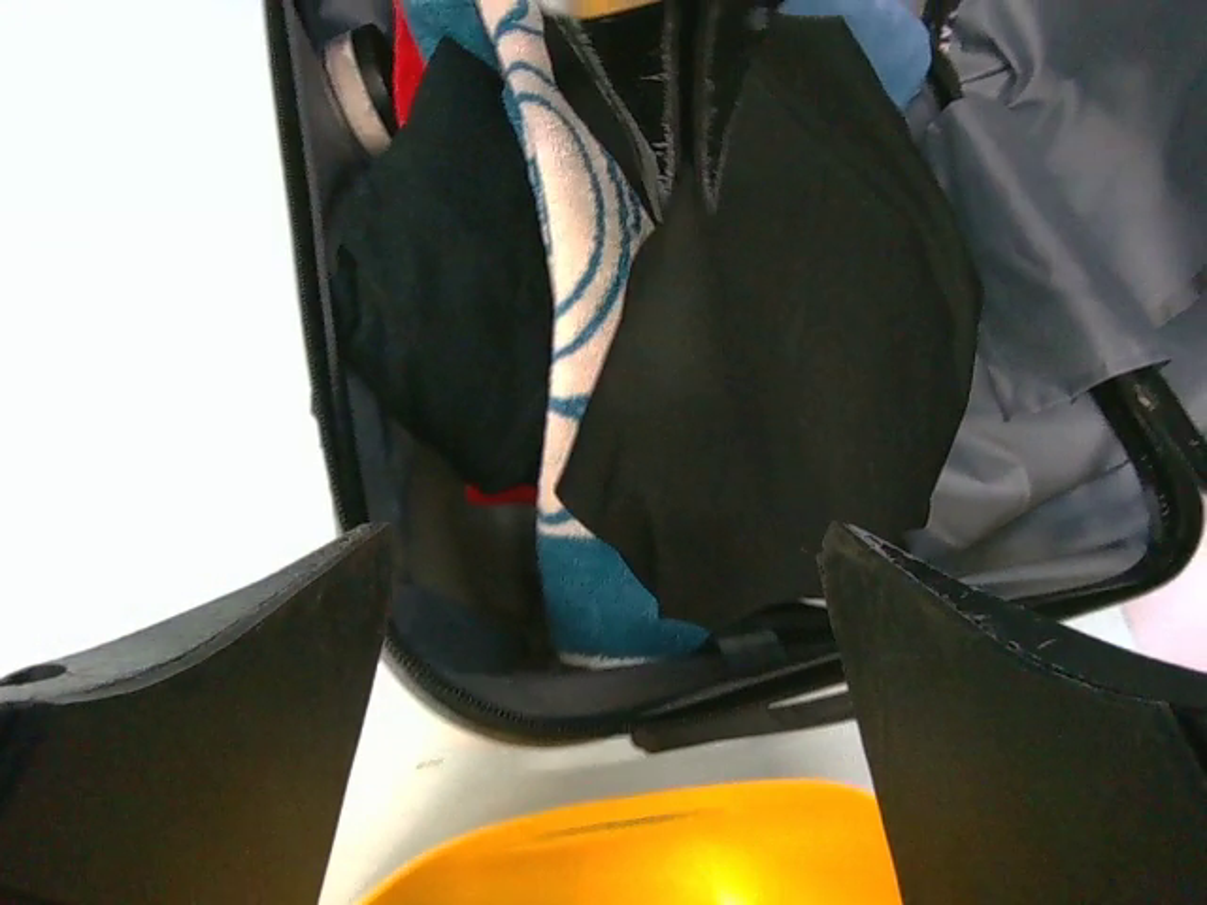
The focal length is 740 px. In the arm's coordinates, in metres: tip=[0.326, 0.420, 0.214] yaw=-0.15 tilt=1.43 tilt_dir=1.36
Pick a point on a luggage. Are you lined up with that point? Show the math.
Luggage: at (466, 645)
Where the gripper would land if lowered straight down: (477, 661)
Error right in the image: about -0.003 m
Error up in the image: about 0.006 m
Image right, in the arm's axes = (cos(yaw), sin(yaw)) = (cos(-0.15), sin(-0.15)) = (0.989, -0.149)
Image up, in the arm's axes = (-sin(yaw), cos(yaw)) = (0.149, 0.989)
Move = error right * image right + error up * image up = -0.003 * (0.989, -0.149) + 0.006 * (0.149, 0.989) = (-0.002, 0.006) m
Goal = tip + move = (0.326, 0.420) + (-0.002, 0.006) = (0.324, 0.426) m
Length of the move = sqrt((-0.002)^2 + 0.006^2) = 0.006 m
Lined up (within 0.02 m)? 0.006 < 0.02, so yes
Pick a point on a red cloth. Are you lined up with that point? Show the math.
Red cloth: at (408, 65)
Where the gripper would land if lowered straight down: (477, 661)
Error right in the image: about -0.059 m
Error up in the image: about 0.243 m
Image right, in the arm's axes = (cos(yaw), sin(yaw)) = (cos(-0.15), sin(-0.15)) = (0.989, -0.149)
Image up, in the arm's axes = (-sin(yaw), cos(yaw)) = (0.149, 0.989)
Move = error right * image right + error up * image up = -0.059 * (0.989, -0.149) + 0.243 * (0.149, 0.989) = (-0.022, 0.249) m
Goal = tip + move = (0.326, 0.420) + (-0.022, 0.249) = (0.304, 0.669) m
Length of the move = sqrt((-0.022)^2 + 0.249^2) = 0.250 m
Lined up (within 0.02 m)? 0.250 >= 0.02, so no
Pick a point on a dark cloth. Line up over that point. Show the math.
Dark cloth: at (442, 300)
Where the gripper would land if lowered straight down: (477, 661)
Error right in the image: about -0.030 m
Error up in the image: about 0.112 m
Image right, in the arm's axes = (cos(yaw), sin(yaw)) = (cos(-0.15), sin(-0.15)) = (0.989, -0.149)
Image up, in the arm's axes = (-sin(yaw), cos(yaw)) = (0.149, 0.989)
Move = error right * image right + error up * image up = -0.030 * (0.989, -0.149) + 0.112 * (0.149, 0.989) = (-0.013, 0.115) m
Goal = tip + move = (0.326, 0.420) + (-0.013, 0.115) = (0.313, 0.535) m
Length of the move = sqrt((-0.013)^2 + 0.115^2) = 0.116 m
Lined up to begin with (within 0.02 m)? 0.116 >= 0.02, so no
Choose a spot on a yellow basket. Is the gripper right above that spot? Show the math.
Yellow basket: at (789, 839)
Where the gripper would land if lowered straight down: (477, 661)
Error right in the image: about 0.131 m
Error up in the image: about -0.047 m
Image right, in the arm's axes = (cos(yaw), sin(yaw)) = (cos(-0.15), sin(-0.15)) = (0.989, -0.149)
Image up, in the arm's axes = (-sin(yaw), cos(yaw)) = (0.149, 0.989)
Move = error right * image right + error up * image up = 0.131 * (0.989, -0.149) + (-0.047) * (0.149, 0.989) = (0.123, -0.066) m
Goal = tip + move = (0.326, 0.420) + (0.123, -0.066) = (0.449, 0.354) m
Length of the move = sqrt(0.123^2 + (-0.066)^2) = 0.140 m
Lined up (within 0.02 m)? 0.140 >= 0.02, so no
